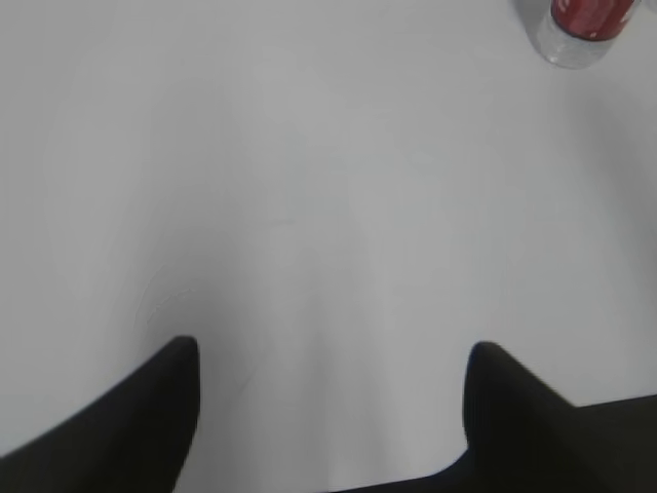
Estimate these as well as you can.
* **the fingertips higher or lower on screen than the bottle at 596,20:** lower
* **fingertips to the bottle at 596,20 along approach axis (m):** 0.296
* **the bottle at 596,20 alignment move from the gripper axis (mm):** 187 to the right and 88 up
